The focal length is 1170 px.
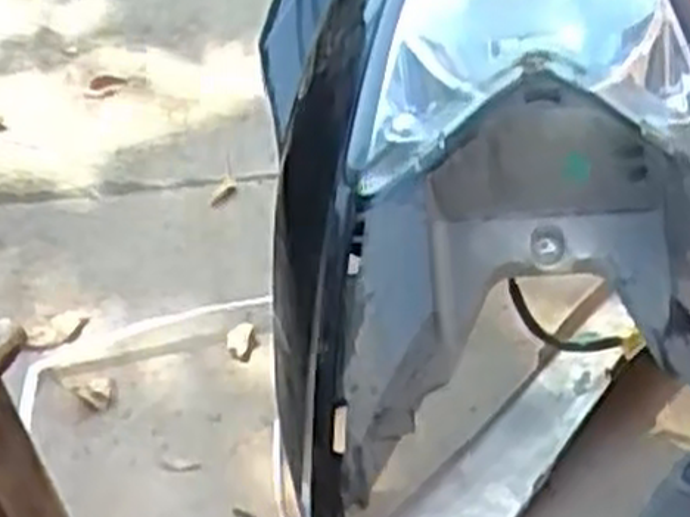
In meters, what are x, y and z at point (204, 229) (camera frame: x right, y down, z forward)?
(-0.135, -0.028, 1.135)

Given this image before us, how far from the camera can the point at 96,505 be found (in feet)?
2.853

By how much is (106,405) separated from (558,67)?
475 mm

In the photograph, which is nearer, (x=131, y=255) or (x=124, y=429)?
(x=124, y=429)

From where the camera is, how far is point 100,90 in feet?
4.592

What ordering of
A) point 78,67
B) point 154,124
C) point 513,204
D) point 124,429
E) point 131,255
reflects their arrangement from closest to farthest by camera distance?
point 513,204, point 124,429, point 131,255, point 154,124, point 78,67

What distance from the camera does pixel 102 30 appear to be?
155.0 centimetres

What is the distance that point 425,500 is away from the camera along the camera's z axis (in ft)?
2.698

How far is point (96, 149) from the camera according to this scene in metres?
1.320

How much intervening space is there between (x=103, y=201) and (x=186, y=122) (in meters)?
0.151

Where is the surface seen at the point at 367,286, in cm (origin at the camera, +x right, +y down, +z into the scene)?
(1.5, 1.8, 76.9)

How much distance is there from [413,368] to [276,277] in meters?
0.302

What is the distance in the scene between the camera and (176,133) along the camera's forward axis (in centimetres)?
128.1

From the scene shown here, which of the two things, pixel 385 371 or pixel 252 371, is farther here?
pixel 252 371

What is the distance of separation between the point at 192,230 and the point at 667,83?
1.792ft

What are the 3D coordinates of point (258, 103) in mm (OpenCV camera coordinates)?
(-93, -168, 1282)

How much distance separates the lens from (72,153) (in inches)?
51.96

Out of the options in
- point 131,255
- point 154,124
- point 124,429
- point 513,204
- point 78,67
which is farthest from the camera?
point 78,67

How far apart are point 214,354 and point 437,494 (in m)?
0.260

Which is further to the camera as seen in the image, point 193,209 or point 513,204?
point 193,209

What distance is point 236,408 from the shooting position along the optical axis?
0.946 m

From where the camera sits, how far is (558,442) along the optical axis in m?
0.824

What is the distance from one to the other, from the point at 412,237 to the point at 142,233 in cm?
44.9
